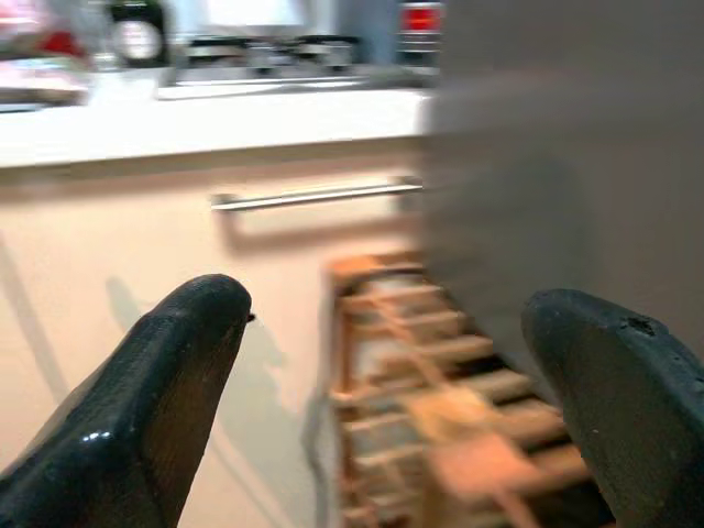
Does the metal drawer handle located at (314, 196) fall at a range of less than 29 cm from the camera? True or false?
false
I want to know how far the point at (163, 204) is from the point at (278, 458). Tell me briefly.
Roughly 40.1 cm.
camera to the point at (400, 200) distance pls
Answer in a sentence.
I'd say 47.0 cm.
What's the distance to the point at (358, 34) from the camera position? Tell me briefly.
80.5 cm from the camera.
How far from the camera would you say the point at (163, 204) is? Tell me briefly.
Around 41.7 cm.
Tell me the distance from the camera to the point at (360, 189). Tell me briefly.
44.6 cm, roughly.
